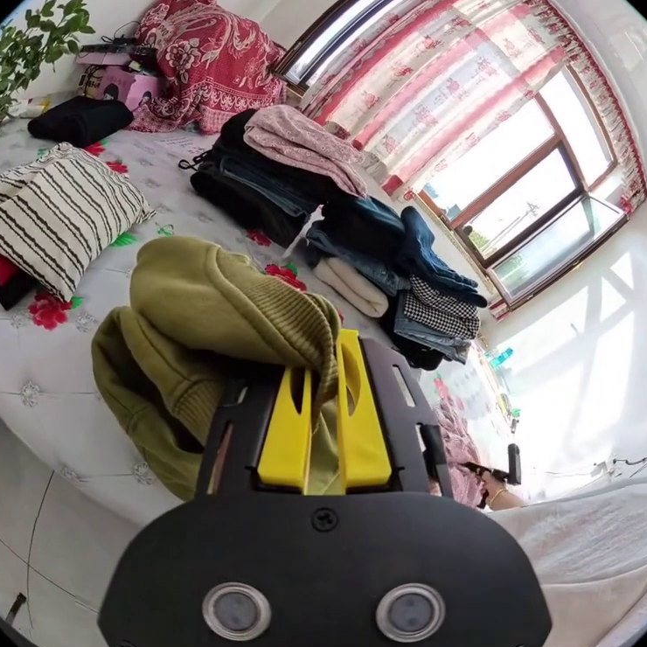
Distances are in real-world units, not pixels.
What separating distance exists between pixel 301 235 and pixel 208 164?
1.186ft

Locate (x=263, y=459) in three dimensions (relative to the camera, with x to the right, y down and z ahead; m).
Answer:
(-0.017, 0.039, 0.063)

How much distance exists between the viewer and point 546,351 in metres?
1.41

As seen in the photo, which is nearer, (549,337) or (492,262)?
(549,337)

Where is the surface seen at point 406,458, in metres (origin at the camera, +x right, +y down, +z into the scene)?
(0.024, 0.039, 0.063)

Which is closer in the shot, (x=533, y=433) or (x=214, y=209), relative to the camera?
(x=214, y=209)

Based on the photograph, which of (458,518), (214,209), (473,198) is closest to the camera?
(458,518)

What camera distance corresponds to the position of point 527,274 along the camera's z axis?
1.69 meters

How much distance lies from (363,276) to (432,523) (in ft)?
2.16

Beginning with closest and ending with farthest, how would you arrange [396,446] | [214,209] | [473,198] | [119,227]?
[396,446]
[119,227]
[214,209]
[473,198]

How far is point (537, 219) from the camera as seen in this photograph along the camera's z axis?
1.58 metres

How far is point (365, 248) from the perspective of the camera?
617 millimetres

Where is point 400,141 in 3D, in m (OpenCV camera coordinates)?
(0.476, -1.156, 1.263)

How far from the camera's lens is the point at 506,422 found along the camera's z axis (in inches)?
49.03

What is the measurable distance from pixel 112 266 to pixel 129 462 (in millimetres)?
306

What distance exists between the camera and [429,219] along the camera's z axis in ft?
5.45

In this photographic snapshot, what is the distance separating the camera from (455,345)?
71.0cm

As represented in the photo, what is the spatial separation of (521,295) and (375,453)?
2152 mm

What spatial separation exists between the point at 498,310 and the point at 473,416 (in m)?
1.38

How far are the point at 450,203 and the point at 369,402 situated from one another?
84.67 inches

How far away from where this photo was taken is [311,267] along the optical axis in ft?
2.31

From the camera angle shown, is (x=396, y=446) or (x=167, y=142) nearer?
(x=396, y=446)

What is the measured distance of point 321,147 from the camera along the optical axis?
0.48 m
